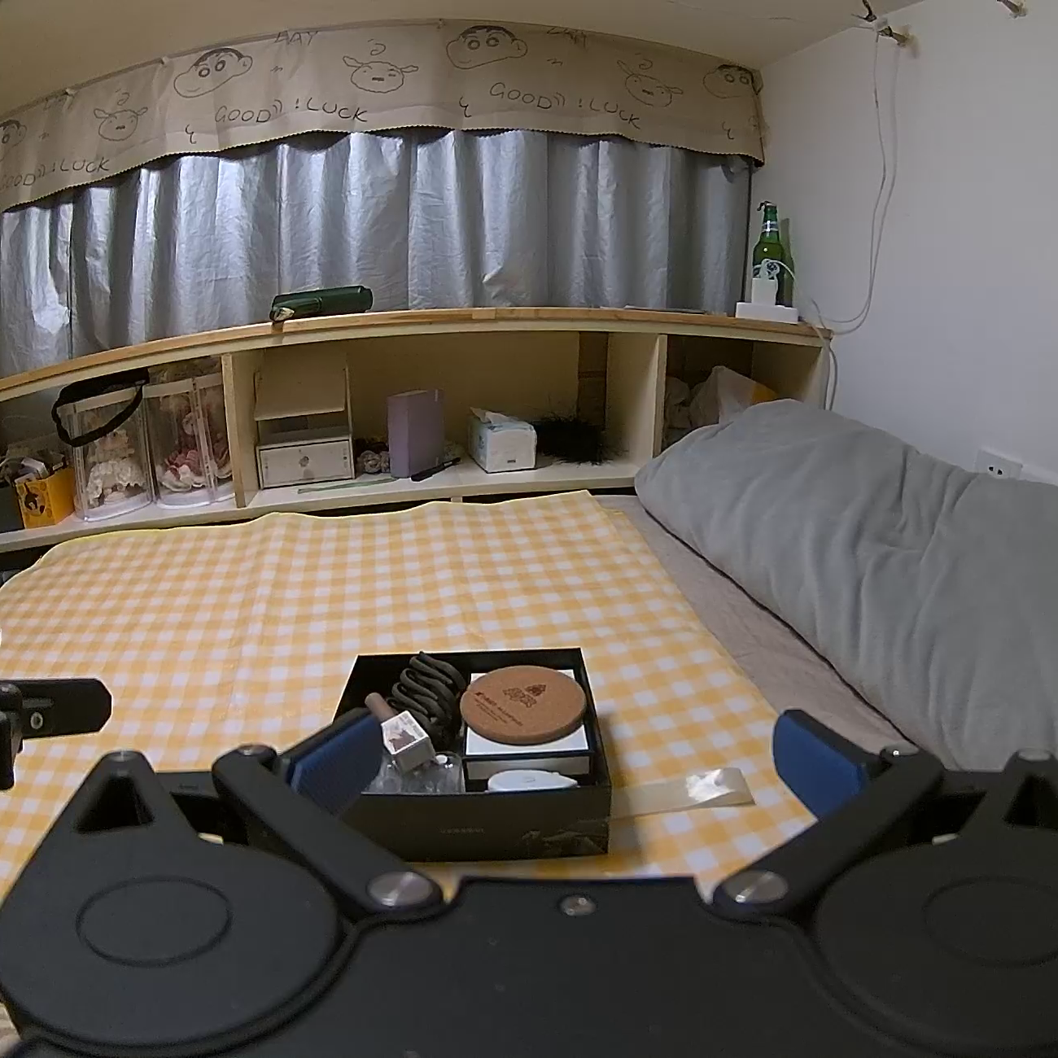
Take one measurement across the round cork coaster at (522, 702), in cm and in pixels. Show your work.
Actual size ~ 9.5 cm
Edge pixels: (460, 706), (585, 706)
Size in the image = 585 - 460 = 125 px
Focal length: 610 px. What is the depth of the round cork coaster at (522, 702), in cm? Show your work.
Depth = focal length * actual size / size in the image = 610 * 9.5 / 125 = 46.4 cm
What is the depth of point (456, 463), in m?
1.05
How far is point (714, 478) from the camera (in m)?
0.83
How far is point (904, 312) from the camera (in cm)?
83.2
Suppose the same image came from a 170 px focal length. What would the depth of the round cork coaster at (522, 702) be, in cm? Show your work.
Depth = focal length * actual size / size in the image = 170 * 9.5 / 125 = 12.9 cm
